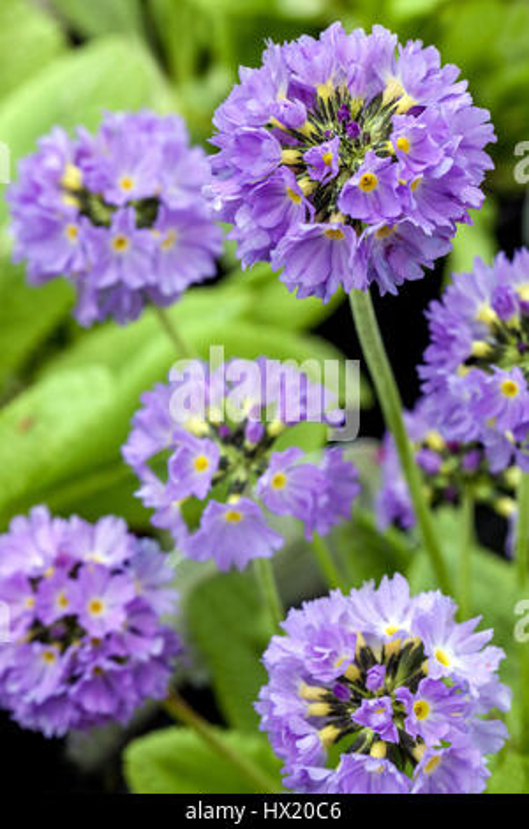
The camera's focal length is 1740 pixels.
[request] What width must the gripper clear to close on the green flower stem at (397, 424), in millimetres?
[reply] That'd be about 3 millimetres.
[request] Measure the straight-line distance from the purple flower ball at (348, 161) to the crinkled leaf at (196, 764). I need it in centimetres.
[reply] Looks like 22.7 centimetres.
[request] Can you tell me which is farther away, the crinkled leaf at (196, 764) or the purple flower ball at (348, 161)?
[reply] Probably the crinkled leaf.
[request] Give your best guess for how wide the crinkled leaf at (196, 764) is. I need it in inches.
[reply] Maybe 1.8 inches.
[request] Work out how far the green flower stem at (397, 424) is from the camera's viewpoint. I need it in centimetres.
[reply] It's about 41.8 centimetres away.
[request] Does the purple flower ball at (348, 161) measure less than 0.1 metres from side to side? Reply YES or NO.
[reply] YES
